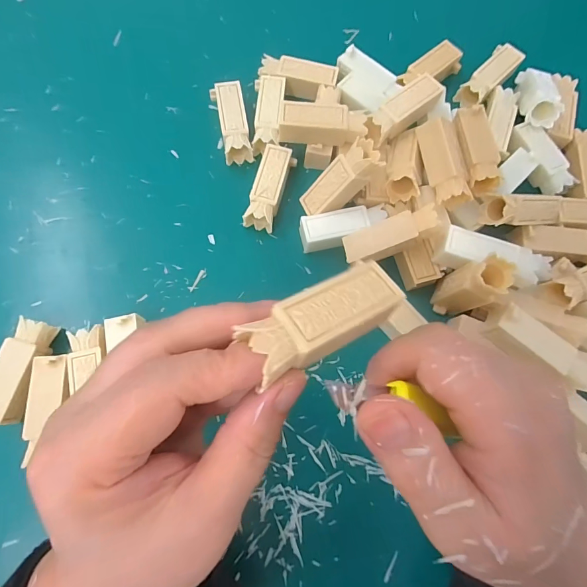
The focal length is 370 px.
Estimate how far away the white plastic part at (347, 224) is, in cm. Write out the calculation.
Edges: (299, 232), (387, 216)
Physical span ≈ 6.4 cm
Apparent span = √((387 - 299)² + (232 - 216)²) = 89 px
Depth = focal length · physical span / apparent span = 370 · 6.4 / 89 = 26.6 cm
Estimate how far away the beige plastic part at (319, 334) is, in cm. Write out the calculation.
Edges: (254, 352), (392, 280)
Physical span ≈ 5.6 cm
Apparent span = √((392 - 254)² + (352 - 280)²) = 156 px
Depth = focal length · physical span / apparent span = 370 · 5.6 / 156 = 13.3 cm
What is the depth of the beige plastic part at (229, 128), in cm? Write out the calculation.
Edges: (223, 82), (239, 165)
Physical span ≈ 6.5 cm
Apparent span = √((239 - 223)² + (165 - 82)²) = 85 px
Depth = focal length · physical span / apparent span = 370 · 6.5 / 85 = 28.3 cm
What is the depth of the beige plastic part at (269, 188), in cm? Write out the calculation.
Edges: (283, 146), (256, 230)
Physical span ≈ 6.4 cm
Apparent span = √((283 - 256)² + (230 - 146)²) = 88 px
Depth = focal length · physical span / apparent span = 370 · 6.4 / 88 = 26.9 cm
